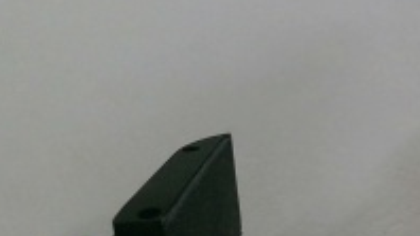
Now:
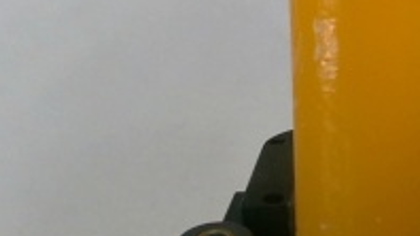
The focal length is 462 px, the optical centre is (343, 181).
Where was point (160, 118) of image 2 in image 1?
[348, 67]
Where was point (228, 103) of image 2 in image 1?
out of view
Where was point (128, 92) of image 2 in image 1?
[320, 40]
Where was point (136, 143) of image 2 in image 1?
[320, 85]
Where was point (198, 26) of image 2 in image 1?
out of view
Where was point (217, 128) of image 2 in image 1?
[407, 86]
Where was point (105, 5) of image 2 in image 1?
out of view
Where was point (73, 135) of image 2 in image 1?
[257, 67]
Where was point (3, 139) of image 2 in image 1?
[189, 59]
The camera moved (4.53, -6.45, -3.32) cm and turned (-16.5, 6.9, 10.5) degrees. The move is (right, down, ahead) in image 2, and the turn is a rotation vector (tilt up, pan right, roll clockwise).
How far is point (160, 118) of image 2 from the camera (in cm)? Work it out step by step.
In image 1: (348, 67)
Lens distortion: small
With the camera's turn undone = (348, 67) rotated by (16.5, -6.9, -10.5) degrees = (252, -84)
Parallax in y = -84 - 118 = -202 px
Pixels from centre = -84 - 181 = -265 px
Depth = (focal length * move down - pixels from centre * move ahead) / parallax = (462 * (-6.45) - (-265) * (-3.32)) / (-202) = (-2979.9 - 879.8) / (-202) = -3859.7 / (-202) = 19.1 cm
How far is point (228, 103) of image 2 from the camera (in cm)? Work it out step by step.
In image 1: out of view, so can't triangulate
Depth ≈ 19.5 cm
